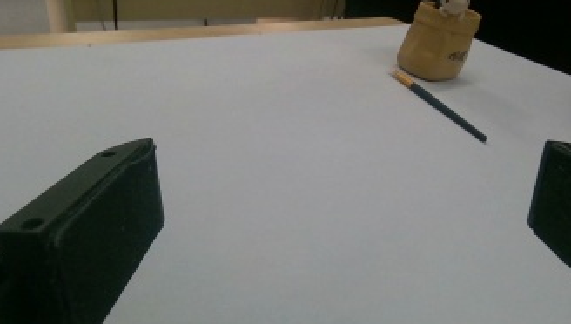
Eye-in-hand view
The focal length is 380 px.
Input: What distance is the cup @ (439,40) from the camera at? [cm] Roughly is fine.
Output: 41 cm
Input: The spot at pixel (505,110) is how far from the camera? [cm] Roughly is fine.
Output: 39 cm
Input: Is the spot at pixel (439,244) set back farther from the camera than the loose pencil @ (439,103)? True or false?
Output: False
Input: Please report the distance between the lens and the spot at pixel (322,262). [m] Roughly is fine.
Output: 0.20 m
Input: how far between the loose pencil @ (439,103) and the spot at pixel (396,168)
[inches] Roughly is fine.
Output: 5 in
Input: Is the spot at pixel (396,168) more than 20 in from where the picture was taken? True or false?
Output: False
